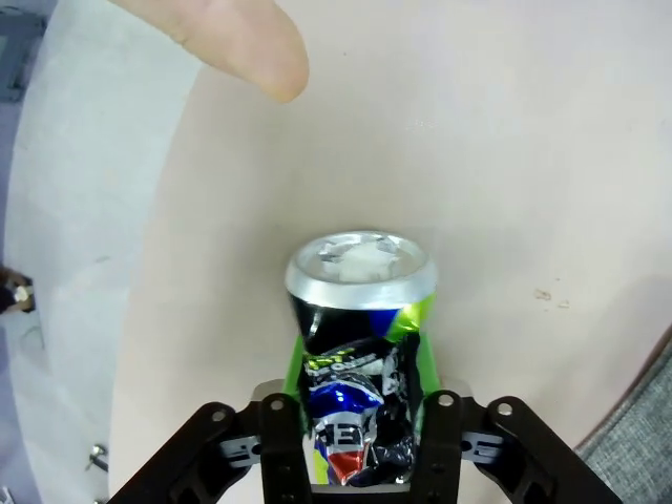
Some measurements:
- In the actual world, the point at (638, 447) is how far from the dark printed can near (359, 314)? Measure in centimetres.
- roughly 18.3cm
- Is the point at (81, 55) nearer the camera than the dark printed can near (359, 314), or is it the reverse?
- the dark printed can near (359, 314)
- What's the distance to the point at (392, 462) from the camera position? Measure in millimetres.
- roughly 121mm
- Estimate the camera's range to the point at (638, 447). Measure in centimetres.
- roughly 14.3cm
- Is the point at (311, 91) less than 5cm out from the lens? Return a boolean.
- false
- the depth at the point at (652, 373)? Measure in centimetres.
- roughly 15.7cm
